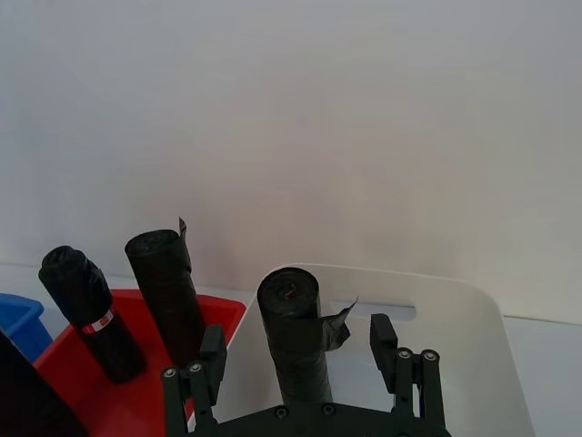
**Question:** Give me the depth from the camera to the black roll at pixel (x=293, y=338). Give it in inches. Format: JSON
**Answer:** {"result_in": 9.2}

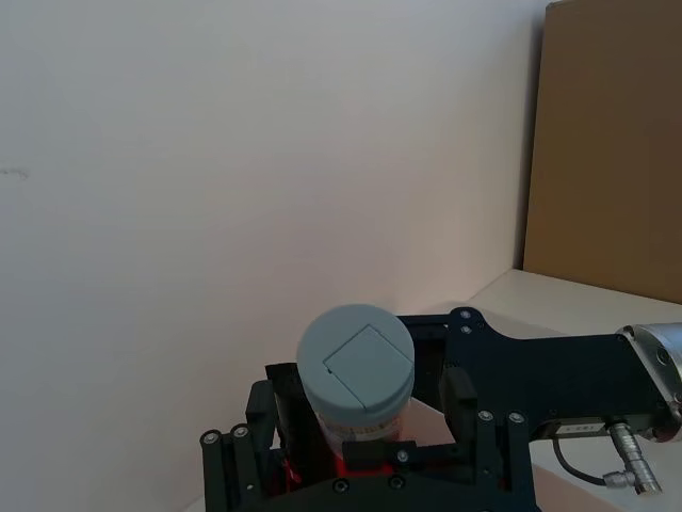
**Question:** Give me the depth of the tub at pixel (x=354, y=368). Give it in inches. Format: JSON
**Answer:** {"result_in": 6.7}

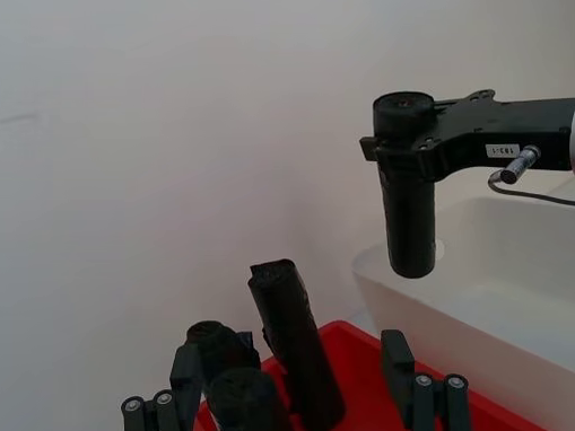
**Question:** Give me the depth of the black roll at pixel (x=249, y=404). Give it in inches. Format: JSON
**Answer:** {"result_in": 9.5}

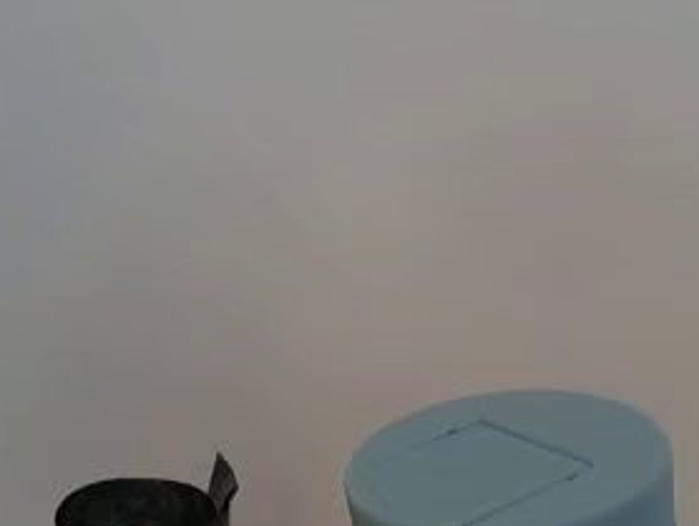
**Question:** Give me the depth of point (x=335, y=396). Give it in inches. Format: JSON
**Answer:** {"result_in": 15.6}

